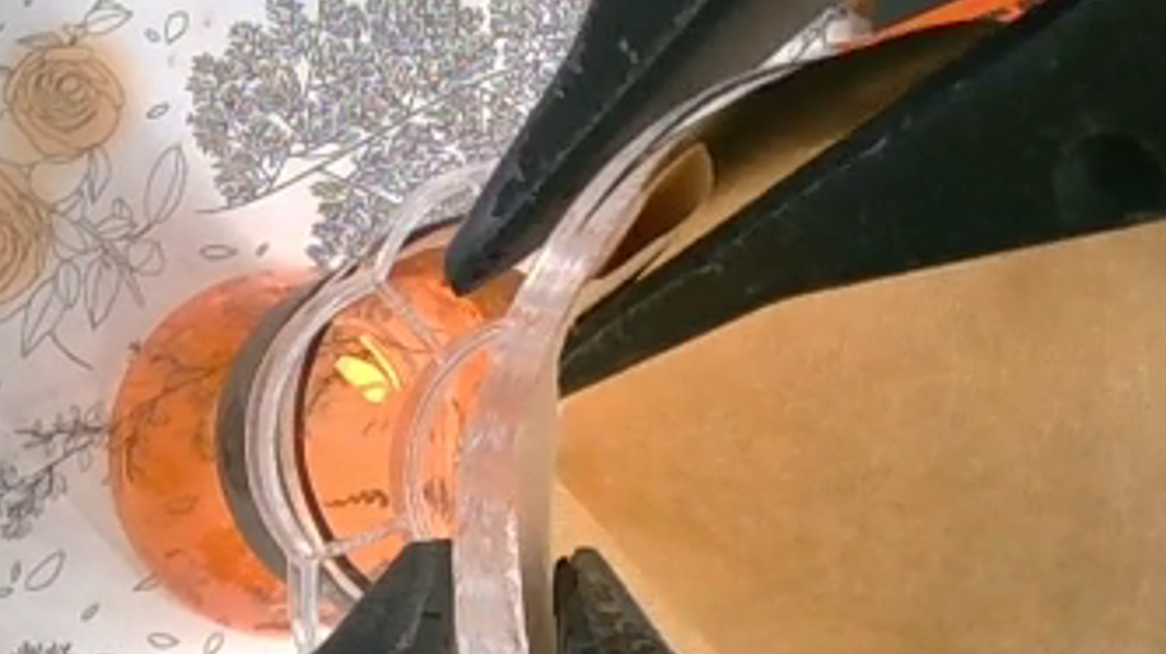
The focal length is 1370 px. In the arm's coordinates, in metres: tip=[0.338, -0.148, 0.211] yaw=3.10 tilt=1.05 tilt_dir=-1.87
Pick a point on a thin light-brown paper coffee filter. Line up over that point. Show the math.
Thin light-brown paper coffee filter: at (922, 512)
Going straight down, the gripper lands at: (502, 581)
Gap right in the picture ≈ 0.061 m
Gap up in the picture ≈ 0.011 m
Picture right, in the arm's axes = (cos(yaw), sin(yaw)) = (cos(3.10), sin(3.10)) = (-0.999, 0.042)
Picture up, in the arm's axes = (-sin(yaw), cos(yaw)) = (-0.042, -0.999)
Move = gap right × picture right + gap up × picture up = 0.061 × (-0.999, 0.042) + 0.011 × (-0.042, -0.999) = (-0.061, -0.008) m
Target = tip + move = (0.338, -0.148) + (-0.061, -0.008) = (0.277, -0.156) m
Length of the move = √((-0.061)² + (-0.008)²) = 0.062 m
Lined up to begin with (within 0.02 m)? 0.062 ≥ 0.02, so no
